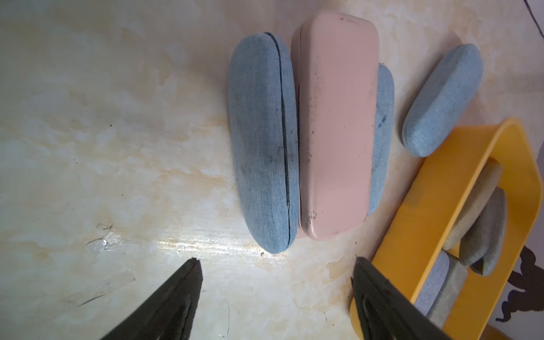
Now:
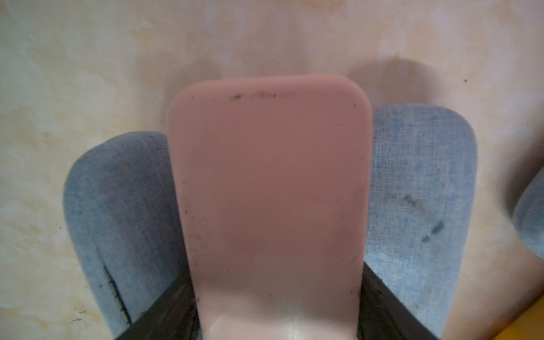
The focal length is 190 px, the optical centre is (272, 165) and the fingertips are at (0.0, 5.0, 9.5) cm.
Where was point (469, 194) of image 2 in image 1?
[393, 104]
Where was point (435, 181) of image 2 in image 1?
[382, 95]
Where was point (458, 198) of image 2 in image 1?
[390, 105]
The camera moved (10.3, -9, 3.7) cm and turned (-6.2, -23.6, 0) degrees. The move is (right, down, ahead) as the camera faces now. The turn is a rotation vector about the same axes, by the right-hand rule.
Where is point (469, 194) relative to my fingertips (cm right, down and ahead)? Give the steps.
In image 1: (393, 104)
Lens distortion: small
Without the rotation = (393, 104) rotated by (6.2, 23.6, 0) degrees = (570, 40)
Shift in y = 40 − 194 = -154 px
Pixels from centre = 40 − 165 = -125 px
Depth = (focal length × move down − pixels from centre × move ahead) / shift = (190 × (-9) − (-125) × 3.7) / (-154) = (-1710 − (-462.5)) / (-154) = -1247.5 / (-154) = 8.1 cm
Right of the camera = (x − centre x) × depth / focal length = (469 − 272) × 8.1 / 190 = 8.4 cm
Down from the camera = (y − centre y) × depth / focal length = (194 − 165) × 8.1 / 190 = 1.2 cm
Offset = (right, down, depth) − fingertips = (8.4, 1.2, 8.1) − (0.0, 5.0, 9.5) = (8.4, -3.8, -1.4) cm
Would the fingertips close on that exact spot? no
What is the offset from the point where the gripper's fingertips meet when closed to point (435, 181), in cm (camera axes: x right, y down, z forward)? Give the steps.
In image 1: (382, 95)
Lens distortion: small
Without the rotation = (382, 95) rotated by (6.2, 23.6, 0) degrees = (545, 29)
Shift in y = 29 − 181 = -152 px
Pixels from centre = 29 − 165 = -136 px
Depth = (focal length × move down − pixels from centre × move ahead) / shift = (190 × (-9) − (-136) × 3.7) / (-152) = (-1710 − (-503.2)) / (-152) = -1206.8 / (-152) = 7.9 cm
Right of the camera = (x − centre x) × depth / focal length = (435 − 272) × 7.9 / 190 = 6.8 cm
Down from the camera = (y − centre y) × depth / focal length = (181 − 165) × 7.9 / 190 = 0.7 cm
Offset = (right, down, depth) − fingertips = (6.8, 0.7, 7.9) − (0.0, 5.0, 9.5) = (6.8, -4.3, -1.6) cm
Would the fingertips close on that exact spot? no
